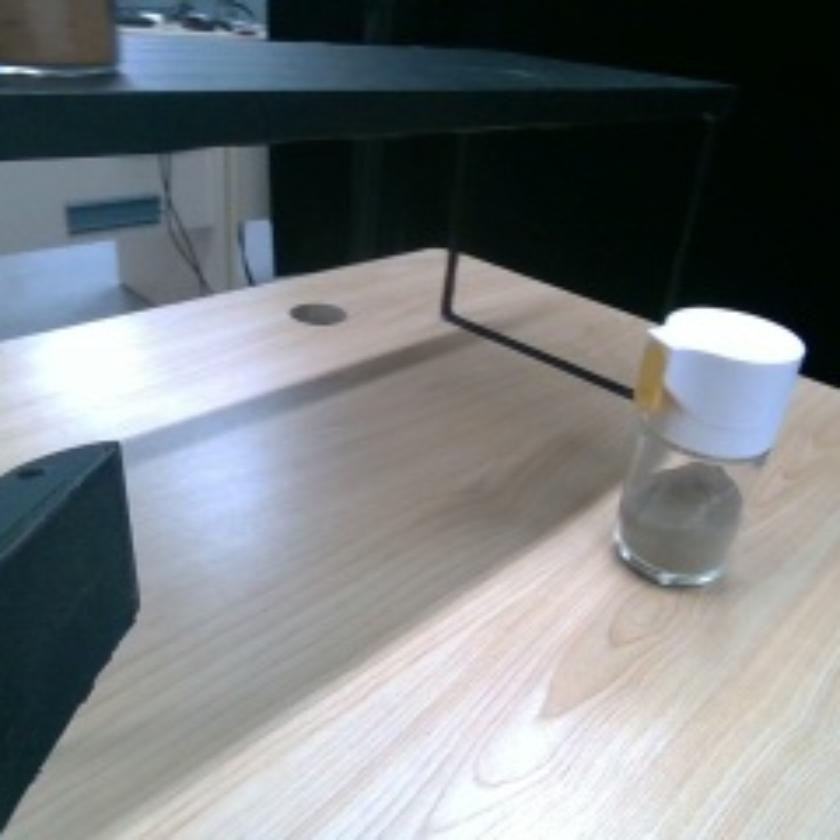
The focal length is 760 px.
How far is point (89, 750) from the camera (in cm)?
28.8
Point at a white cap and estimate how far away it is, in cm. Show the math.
Position in the image: (722, 355)
Edge pixels: (645, 357), (784, 404)
Size in pixels = √((784 - 645)² + (404 - 357)²) = 147 px
Real size ≈ 6.5 cm
Distance from the camera = focal length · real size / size in pixels = 760 · 6.5 / 147 = 33.6 cm
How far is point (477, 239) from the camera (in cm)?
150.6
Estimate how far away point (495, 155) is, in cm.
142.7
